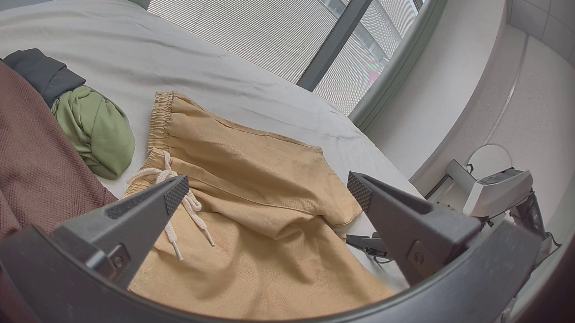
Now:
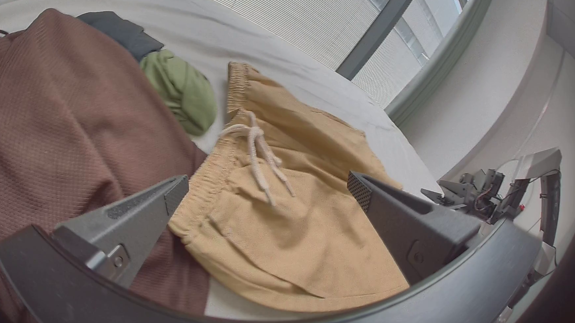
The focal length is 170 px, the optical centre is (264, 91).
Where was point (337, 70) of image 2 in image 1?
[298, 82]
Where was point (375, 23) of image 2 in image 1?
[333, 33]
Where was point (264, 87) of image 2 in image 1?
[188, 119]
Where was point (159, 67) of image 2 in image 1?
[69, 109]
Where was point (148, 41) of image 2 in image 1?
[64, 80]
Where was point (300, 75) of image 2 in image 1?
[251, 94]
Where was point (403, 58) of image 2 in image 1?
[363, 64]
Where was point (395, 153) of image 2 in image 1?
[360, 164]
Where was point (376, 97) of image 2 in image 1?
[341, 105]
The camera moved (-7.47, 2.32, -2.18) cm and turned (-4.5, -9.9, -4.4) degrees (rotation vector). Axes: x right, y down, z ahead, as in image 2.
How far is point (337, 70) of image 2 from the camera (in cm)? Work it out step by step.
Match in image 1: (298, 82)
Lens distortion: small
Corrected for the turn = (298, 82) rotated by (4.5, 9.9, 4.4) degrees = (331, 72)
Shift in x = 331 - 337 = -6 px, too small to triangulate
Depth ~ 142.7 cm
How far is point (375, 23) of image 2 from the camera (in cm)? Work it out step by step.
Match in image 1: (333, 33)
Lens distortion: too large to triangulate
Depth ~ 120.2 cm
